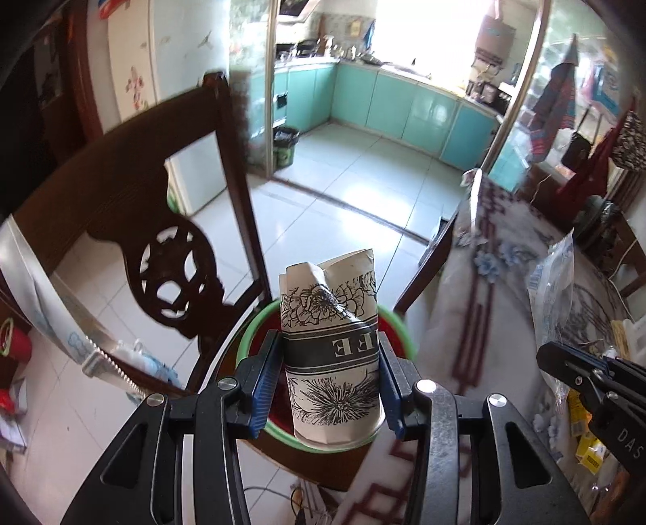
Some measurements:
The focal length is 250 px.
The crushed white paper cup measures 4.0 centimetres across.
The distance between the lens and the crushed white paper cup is 9.4 centimetres.
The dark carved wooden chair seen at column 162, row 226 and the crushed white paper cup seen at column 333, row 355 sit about 32.4 centimetres from each other.
